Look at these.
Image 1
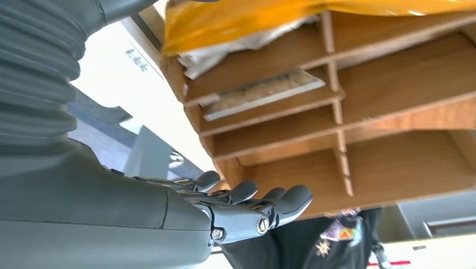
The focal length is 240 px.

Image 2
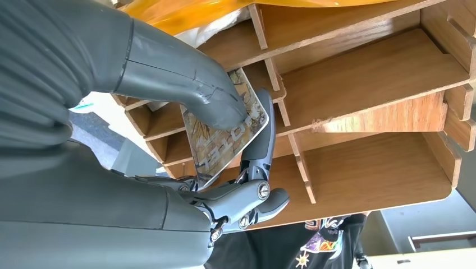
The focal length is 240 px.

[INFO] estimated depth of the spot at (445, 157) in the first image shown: 0.206 meters.
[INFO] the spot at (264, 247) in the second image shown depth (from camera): 0.641 meters.
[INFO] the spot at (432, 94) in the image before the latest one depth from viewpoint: 0.158 meters.
